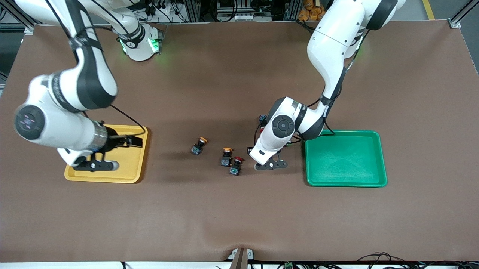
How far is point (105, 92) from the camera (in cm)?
54.3
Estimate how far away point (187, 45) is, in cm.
130.1
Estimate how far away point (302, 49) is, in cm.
129.3
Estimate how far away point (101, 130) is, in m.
0.63
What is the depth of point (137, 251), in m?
0.97
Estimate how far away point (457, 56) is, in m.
1.27
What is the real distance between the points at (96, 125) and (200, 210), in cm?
55.8
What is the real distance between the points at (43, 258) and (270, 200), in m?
0.93
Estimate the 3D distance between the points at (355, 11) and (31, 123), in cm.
78.1
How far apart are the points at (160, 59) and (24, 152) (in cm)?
76.1
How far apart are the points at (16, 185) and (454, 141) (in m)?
1.95
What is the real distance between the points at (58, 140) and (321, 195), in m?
0.92
